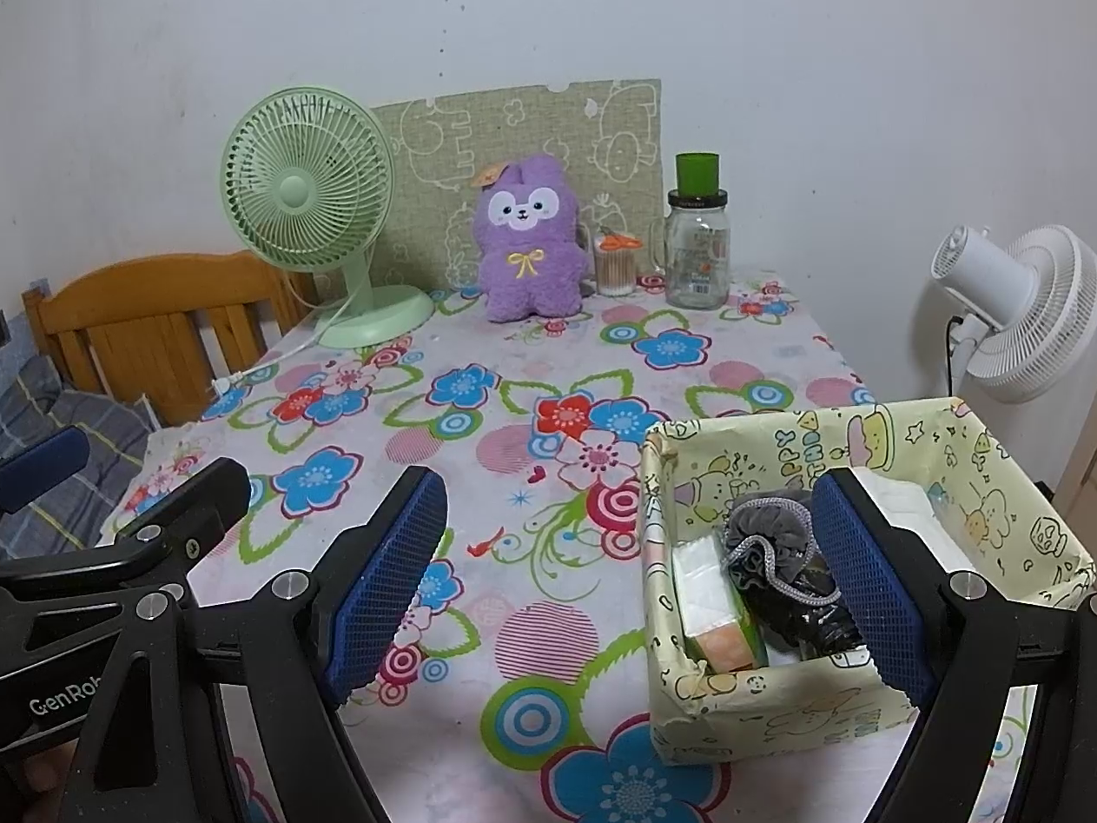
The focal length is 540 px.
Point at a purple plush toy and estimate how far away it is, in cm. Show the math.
Pixel: (527, 212)
Endpoints: (477, 243), (575, 233)
Span in the image = √((575 − 477)² + (243 − 233)²) = 99 px
Actual span ≈ 12.4 cm
Distance = focal length × actual span ÷ span in the image = 540 × 12.4 ÷ 99 = 67.6 cm
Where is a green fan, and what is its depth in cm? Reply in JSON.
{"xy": [306, 165], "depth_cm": 47.2}
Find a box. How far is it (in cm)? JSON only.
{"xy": [706, 718], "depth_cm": 14.0}
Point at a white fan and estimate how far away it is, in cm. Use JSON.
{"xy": [1034, 298], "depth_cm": 59.8}
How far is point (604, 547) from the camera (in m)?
0.323
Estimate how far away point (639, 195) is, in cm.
73.6
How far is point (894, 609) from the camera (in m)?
0.072
